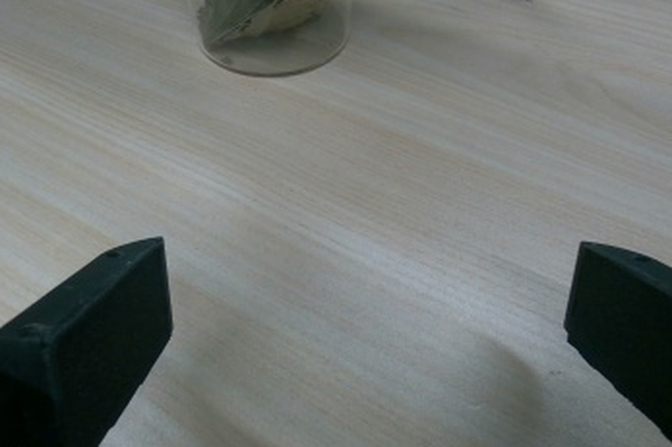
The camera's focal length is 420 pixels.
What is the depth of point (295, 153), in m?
0.143
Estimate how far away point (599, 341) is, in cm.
7.9
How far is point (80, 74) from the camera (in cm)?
16.3
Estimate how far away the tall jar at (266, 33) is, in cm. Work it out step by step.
Actual span ≈ 5.7 cm
Endpoints: (200, 33), (347, 33)
Span in the image = 347 - 200 = 147 px
Depth = focal length * actual span / span in the image = 420 * 5.7 / 147 = 16.3 cm
